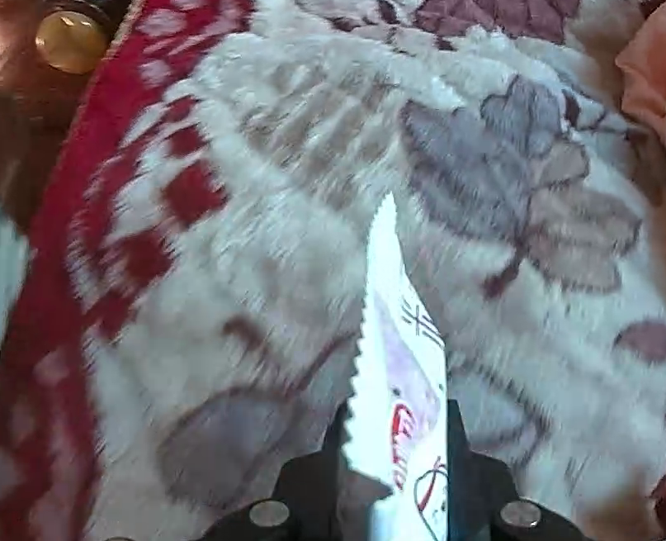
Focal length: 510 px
**Question:** What's the range from the camera to pixel <347, 226>?
(a) 4.2 inches
(b) 28.8 inches
(c) 15.1 inches
(d) 7.9 inches
**Answer:** (d) 7.9 inches

**Question:** does pixel <602, 333> sit closer to the lens than pixel <447, 539> does
(a) Yes
(b) No
**Answer:** (b) No

**Question:** How far is it from pixel <347, 226> over to pixel <602, 333>?
(a) 9.9 inches
(b) 4.6 inches
**Answer:** (b) 4.6 inches

**Question:** Tell me the distance between the camera and pixel <81, 154>.
(a) 3.0 inches
(b) 15.7 inches
(c) 5.2 inches
(d) 9.1 inches
**Answer:** (d) 9.1 inches

**Question:** Checking: how far is pixel <642, 149> from my camera right now?
(a) 4.8 inches
(b) 3.3 inches
(c) 9.9 inches
(d) 6.9 inches
**Answer:** (c) 9.9 inches

**Question:** Depth of pixel <555, 149> from the viewer?
(a) 4.7 inches
(b) 9.5 inches
(c) 2.3 inches
(d) 19.1 inches
**Answer:** (b) 9.5 inches

**Question:** what depth is pixel <573, 183> at
(a) 9.1 inches
(b) 5.6 inches
**Answer:** (a) 9.1 inches

